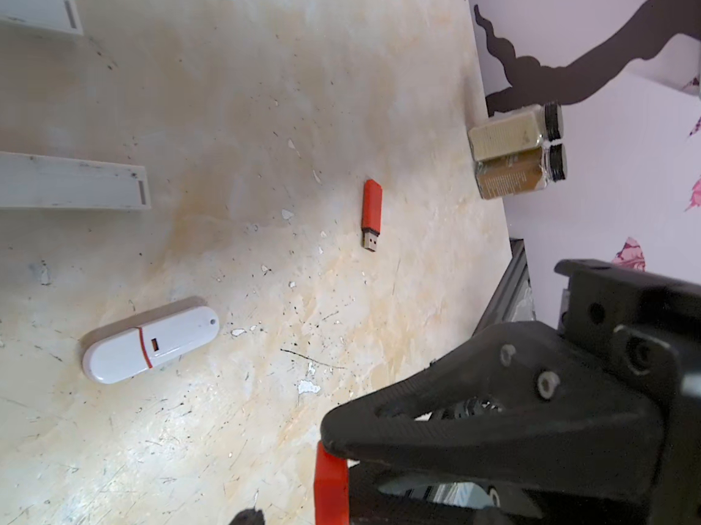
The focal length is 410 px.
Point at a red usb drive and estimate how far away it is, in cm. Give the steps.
Position in the image: (372, 211)
Opposite edges: (369, 250), (373, 180)
Size in the image = √((373 − 369)² + (250 − 180)²) = 70 px
Physical size ≈ 5.4 cm
Depth = focal length × physical size / size in the image = 410 × 5.4 / 70 = 31.6 cm
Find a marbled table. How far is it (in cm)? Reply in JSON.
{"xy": [27, 491], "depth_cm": 14.6}
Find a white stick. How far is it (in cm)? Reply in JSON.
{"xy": [151, 344], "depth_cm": 17.7}
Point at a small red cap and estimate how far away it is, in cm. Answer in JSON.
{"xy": [331, 502], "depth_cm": 10.2}
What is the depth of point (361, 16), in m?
0.33
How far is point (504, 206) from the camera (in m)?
0.72
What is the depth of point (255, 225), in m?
0.24
